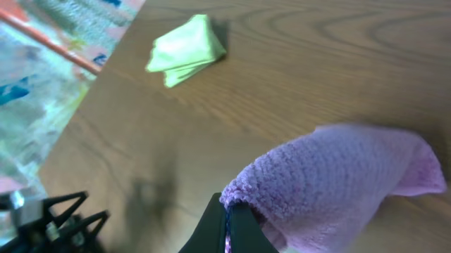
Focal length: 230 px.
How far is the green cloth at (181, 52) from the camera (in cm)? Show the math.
Actual size ≈ 17.3 cm
Edges: (150, 72), (213, 33)
Apparent size = √((213 - 150)² + (72 - 33)²) = 74 px
Distance from the camera = focal length × actual size / apparent size = 230 × 17.3 / 74 = 53.8 cm
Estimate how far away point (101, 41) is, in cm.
105.0
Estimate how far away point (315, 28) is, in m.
0.437
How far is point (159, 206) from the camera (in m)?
0.472
